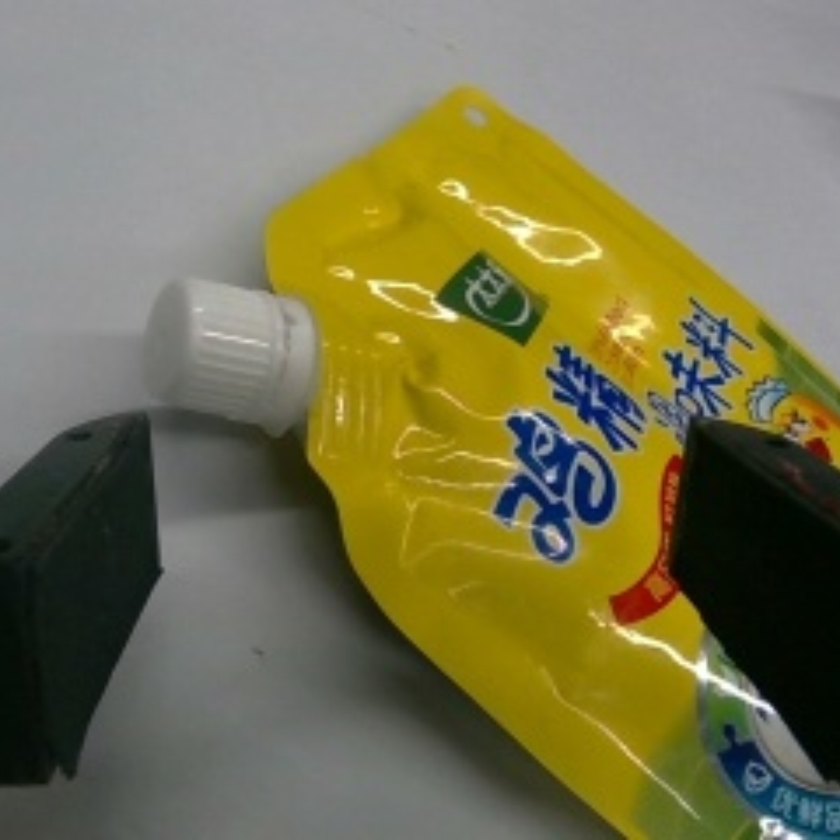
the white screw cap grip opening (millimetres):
30
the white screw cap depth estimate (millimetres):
121
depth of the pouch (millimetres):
132
